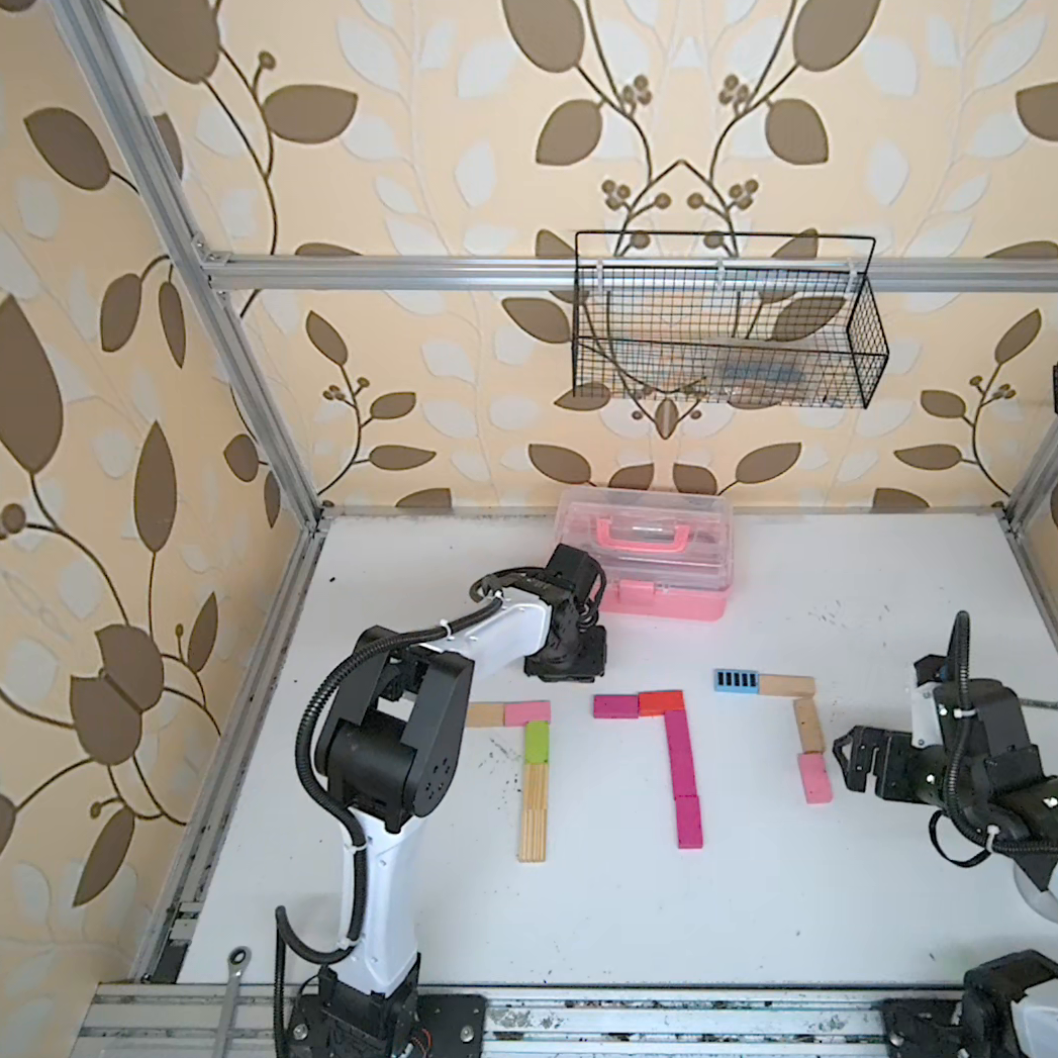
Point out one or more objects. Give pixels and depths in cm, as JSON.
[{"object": "magenta block", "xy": [679, 739], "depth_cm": 97.1}, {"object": "wooden block horizontal", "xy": [800, 685], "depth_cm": 101.5}, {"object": "wooden dotted block", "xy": [811, 724], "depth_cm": 98.1}, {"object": "red block", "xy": [650, 702], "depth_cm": 99.1}, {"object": "magenta block", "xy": [682, 775], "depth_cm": 92.9}, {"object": "magenta block", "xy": [690, 828], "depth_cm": 89.0}]
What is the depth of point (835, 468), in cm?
120.3
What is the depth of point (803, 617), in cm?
109.6
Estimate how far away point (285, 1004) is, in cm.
76.9
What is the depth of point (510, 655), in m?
0.689
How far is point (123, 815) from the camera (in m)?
0.829
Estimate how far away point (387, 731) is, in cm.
55.5
